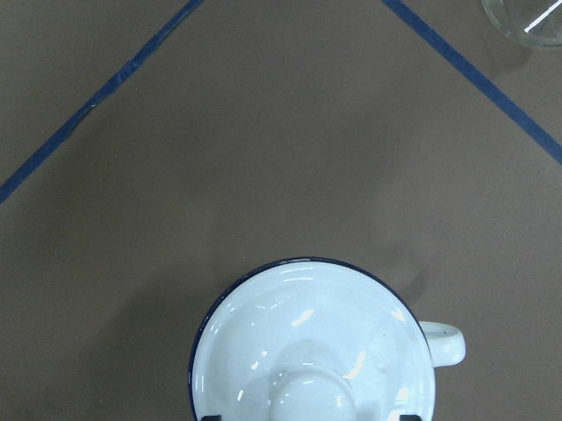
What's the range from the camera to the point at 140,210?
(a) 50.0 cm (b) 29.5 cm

b

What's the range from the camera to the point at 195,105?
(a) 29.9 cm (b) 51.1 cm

a

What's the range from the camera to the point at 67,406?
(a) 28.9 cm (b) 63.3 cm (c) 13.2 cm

a

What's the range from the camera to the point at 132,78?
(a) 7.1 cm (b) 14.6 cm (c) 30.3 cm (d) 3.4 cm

c

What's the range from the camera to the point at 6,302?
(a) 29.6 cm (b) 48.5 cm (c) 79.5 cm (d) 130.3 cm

a

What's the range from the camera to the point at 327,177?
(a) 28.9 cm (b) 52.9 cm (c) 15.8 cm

a

